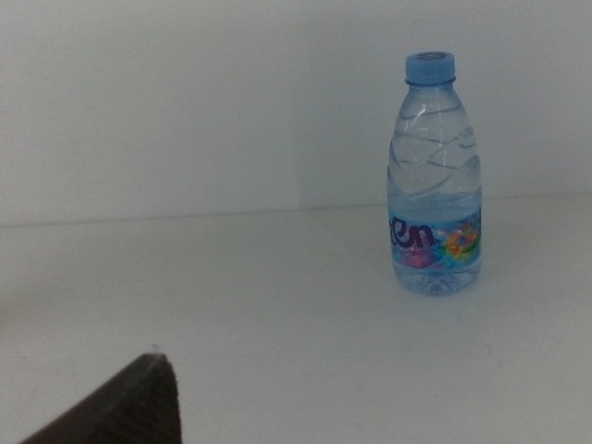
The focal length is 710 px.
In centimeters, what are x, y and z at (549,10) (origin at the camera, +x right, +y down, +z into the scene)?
(20.5, -17.2, 55.9)

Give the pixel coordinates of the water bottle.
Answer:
(438,194)

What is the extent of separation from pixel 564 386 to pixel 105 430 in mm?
365

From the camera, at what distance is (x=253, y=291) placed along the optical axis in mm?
539

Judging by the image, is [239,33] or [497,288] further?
[239,33]

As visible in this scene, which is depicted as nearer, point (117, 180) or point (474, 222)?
point (474, 222)

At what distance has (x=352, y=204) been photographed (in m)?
0.66

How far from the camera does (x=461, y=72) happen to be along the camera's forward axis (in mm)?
590

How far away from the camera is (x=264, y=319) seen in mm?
504

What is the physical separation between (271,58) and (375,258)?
19.1 cm

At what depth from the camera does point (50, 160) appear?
2.179 feet

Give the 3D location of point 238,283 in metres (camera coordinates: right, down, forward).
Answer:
(-0.044, 0.048, 0.554)

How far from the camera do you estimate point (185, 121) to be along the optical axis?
0.63 meters

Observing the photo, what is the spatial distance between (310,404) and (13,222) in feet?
1.34

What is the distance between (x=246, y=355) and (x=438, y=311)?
0.14 m

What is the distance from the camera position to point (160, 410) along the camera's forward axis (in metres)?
0.11

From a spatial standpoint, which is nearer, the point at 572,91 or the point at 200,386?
the point at 200,386

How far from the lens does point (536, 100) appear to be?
594 mm
